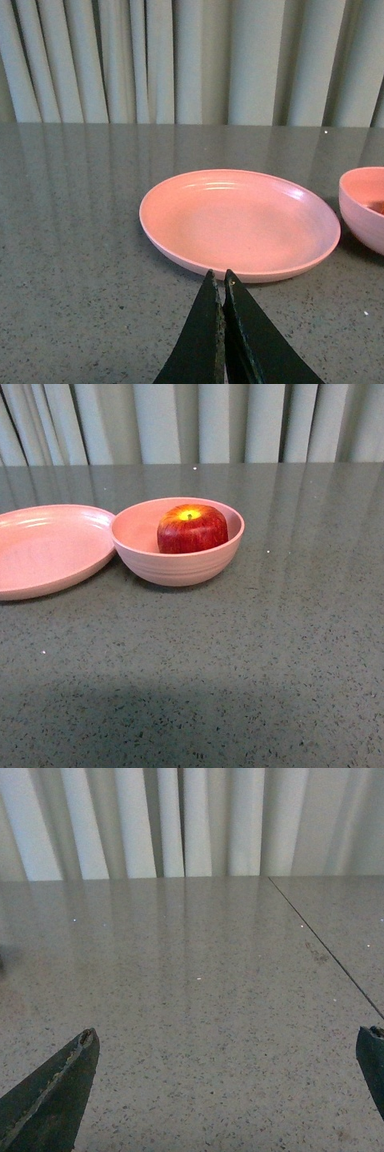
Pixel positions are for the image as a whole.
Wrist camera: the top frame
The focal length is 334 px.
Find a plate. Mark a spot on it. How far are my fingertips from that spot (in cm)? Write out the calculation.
Where the fingertips would meet: at (212, 274), depth ≈ 10.2 cm
Plate: at (241, 219), depth ≈ 36.2 cm
Ahead = object depth - fingertip depth = 36.2 - 10.2 = 26.0 cm
Right of the fingertips ≈ 5.4 cm
Down from the fingertips ≈ -0.5 cm
Distance = sqrt(ahead^2 + right^2 + down^2) = sqrt(26.0^2 + 5.4^2 + (-0.5)^2) = 26.6 cm
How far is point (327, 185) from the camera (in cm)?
46.0
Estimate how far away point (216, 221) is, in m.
0.36
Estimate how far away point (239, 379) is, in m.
0.07
